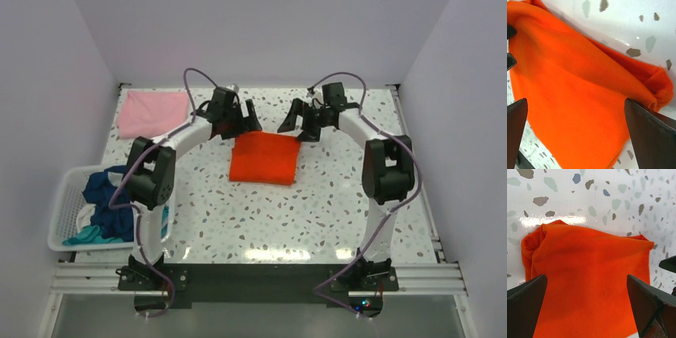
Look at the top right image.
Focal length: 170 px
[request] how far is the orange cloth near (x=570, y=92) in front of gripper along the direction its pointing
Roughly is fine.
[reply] Looks like 0.04 m.
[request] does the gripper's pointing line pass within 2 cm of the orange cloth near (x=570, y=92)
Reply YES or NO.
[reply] NO
